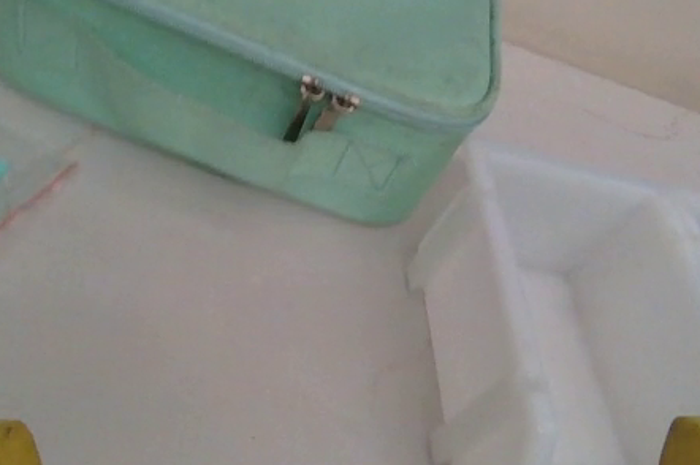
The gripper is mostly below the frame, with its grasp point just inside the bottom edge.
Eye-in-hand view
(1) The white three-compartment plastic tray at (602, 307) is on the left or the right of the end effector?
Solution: I'm going with right.
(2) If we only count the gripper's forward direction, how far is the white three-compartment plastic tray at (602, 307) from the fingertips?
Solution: 217 millimeters forward.
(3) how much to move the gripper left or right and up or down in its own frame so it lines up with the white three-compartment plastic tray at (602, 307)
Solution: The gripper should go 141 millimeters right and 118 millimeters down.
